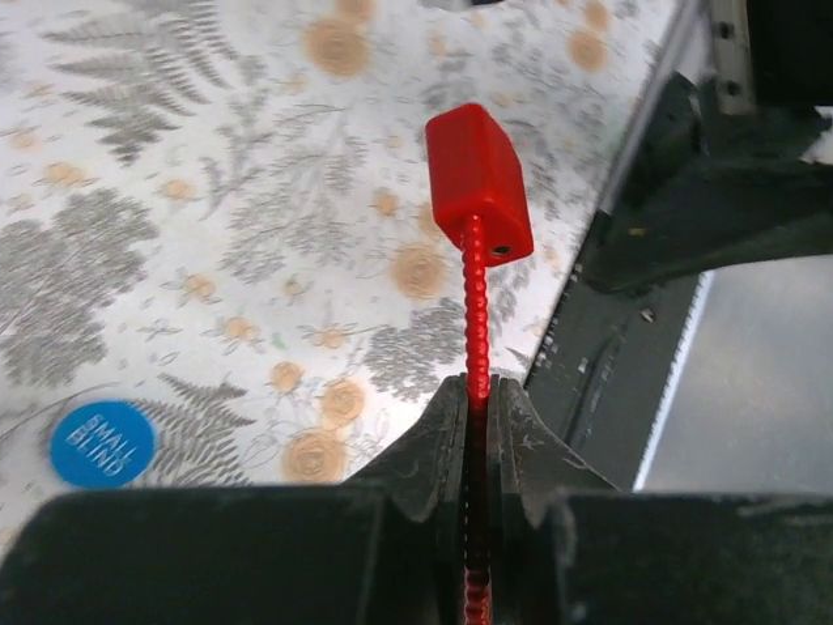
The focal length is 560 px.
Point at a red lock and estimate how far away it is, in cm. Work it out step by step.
Pixel: (477, 188)
Edges: (464, 104), (489, 266)
Size in the image = √((489 - 464)² + (266 - 104)²) = 164 px
True size ≈ 4.4 cm
Distance = focal length · true size / size in the image = 560 · 4.4 / 164 = 15.0 cm
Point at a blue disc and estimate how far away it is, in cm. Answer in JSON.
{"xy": [105, 441], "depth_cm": 31.4}
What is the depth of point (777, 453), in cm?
52.2
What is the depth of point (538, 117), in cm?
46.6
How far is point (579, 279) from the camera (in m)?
0.460
